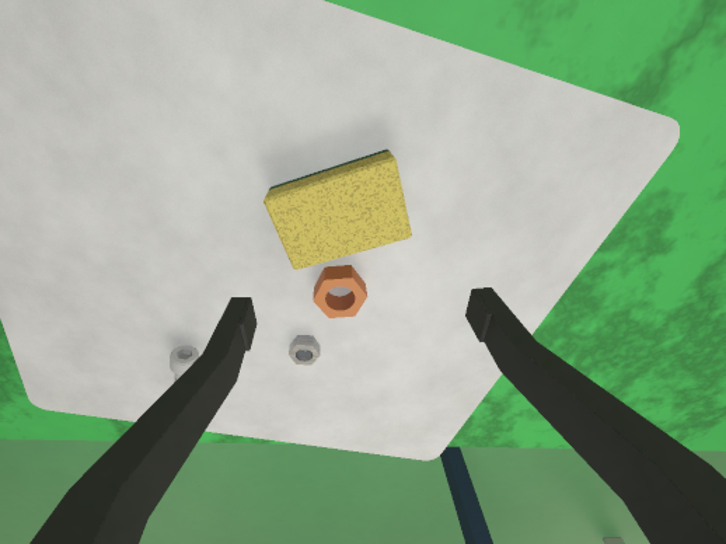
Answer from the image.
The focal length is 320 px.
**Tell me which way, left or right, the TCP should go for the nut at 304,355. Answer in a sentence.**
In the photo, the nut at 304,355 is found to the left of the gripper.

**The spot at 611,246, left of the hand or right of it? Answer in a sentence.**
To line up with the spot at 611,246, the gripper must shift right.

**In the direction the gripper is pointing, how far off is the nut at 339,302? A rough figure will do. Answer in a sentence.**
Along the tool axis, the nut at 339,302 sits beyond the tool tip by 5 inches.

**How far left or right should I steer the arm to line up with the bolt at 182,359? A rough figure will do. Answer in a sentence.**
To line the gripper up with the bolt at 182,359, it needs to move 6 inches left.

**Measure how far the sponge at 339,211 is from the gripper's fingertips. A rough figure will do. Tell me briefly.**
The sponge at 339,211 lies roughly 4 inches from the fingertips.

**Tell me whether the spot at 81,334 is left or right of the end effector. Answer in a sentence.**
With the gripper as reference, the spot at 81,334 sits to the left.

**Are the gripper and the nut at 339,302 aligned to within 1 inch? (yes/no)**
No.

